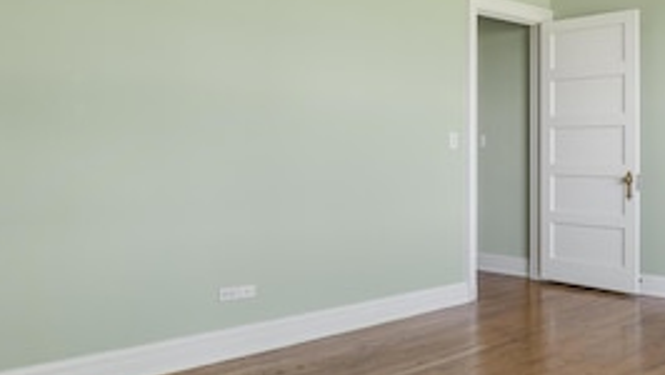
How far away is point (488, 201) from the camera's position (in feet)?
21.2

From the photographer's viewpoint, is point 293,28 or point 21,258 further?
point 293,28

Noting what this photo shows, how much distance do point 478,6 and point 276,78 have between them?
6.54 ft

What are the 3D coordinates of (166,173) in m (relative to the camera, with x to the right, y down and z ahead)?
(-0.82, -0.07, 3.82)

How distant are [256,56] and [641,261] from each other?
10.9ft

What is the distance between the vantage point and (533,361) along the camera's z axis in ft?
12.0

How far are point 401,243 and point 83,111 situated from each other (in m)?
2.22

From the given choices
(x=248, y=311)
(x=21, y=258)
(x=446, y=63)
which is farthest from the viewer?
(x=446, y=63)

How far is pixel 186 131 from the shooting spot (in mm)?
3879

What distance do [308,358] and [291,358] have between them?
0.32ft

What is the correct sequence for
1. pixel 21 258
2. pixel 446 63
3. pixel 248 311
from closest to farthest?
pixel 21 258
pixel 248 311
pixel 446 63

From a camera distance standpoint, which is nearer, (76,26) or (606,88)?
(76,26)

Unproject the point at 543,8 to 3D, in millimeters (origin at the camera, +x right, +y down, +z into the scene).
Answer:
(1861, -1564, 5708)

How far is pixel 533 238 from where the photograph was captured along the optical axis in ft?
19.6

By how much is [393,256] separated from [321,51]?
1484 mm

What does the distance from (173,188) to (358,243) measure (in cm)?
131

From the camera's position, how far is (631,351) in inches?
146

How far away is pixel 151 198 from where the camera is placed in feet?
12.4

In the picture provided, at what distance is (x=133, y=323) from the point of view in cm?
374

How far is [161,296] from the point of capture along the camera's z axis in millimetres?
3817

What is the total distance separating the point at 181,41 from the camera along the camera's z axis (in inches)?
151

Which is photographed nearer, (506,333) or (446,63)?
(506,333)

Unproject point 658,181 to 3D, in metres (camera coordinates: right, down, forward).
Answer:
(2.57, -0.05, 4.98)
